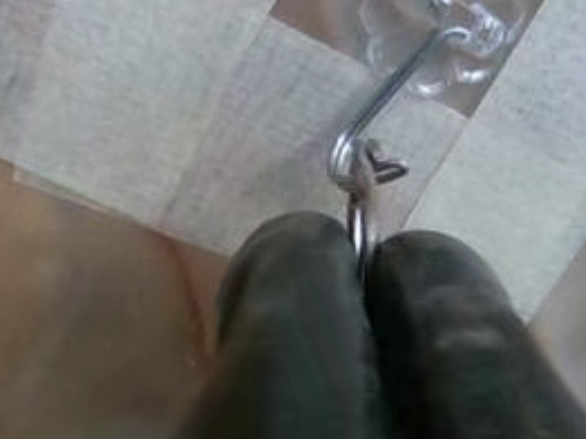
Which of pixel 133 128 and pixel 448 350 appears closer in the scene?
pixel 448 350

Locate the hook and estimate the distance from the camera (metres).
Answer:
(417, 72), 0.121 metres

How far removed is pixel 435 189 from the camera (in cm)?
13.1

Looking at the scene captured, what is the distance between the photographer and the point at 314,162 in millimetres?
123

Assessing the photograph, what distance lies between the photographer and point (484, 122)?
0.422 ft

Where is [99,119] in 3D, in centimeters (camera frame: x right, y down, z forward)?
(-2.4, -1.2, 11.0)

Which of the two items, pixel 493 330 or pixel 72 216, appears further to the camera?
pixel 72 216

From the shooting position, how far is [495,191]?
0.135 m

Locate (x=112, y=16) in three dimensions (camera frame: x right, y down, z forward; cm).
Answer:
(-2.1, -2.4, 10.4)

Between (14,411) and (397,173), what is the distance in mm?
63

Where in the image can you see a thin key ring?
(356, 171)

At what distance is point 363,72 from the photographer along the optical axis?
118 mm

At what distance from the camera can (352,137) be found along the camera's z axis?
11.9cm

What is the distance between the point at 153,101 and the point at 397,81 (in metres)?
0.033

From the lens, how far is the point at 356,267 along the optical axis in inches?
4.06

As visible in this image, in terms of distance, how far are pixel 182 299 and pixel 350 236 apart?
2.9 cm

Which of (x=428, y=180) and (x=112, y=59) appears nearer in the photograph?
(x=112, y=59)

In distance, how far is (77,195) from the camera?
11.4 centimetres
